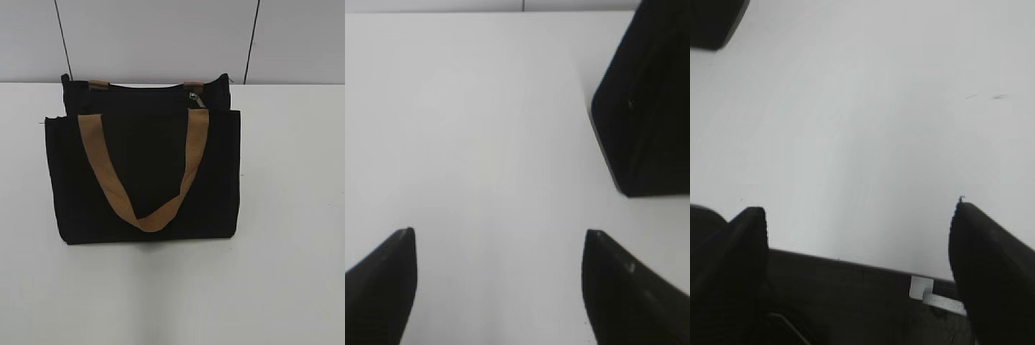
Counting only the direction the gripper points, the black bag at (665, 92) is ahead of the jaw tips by 22.1 centimetres.
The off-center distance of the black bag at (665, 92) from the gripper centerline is 15.3 centimetres to the right.
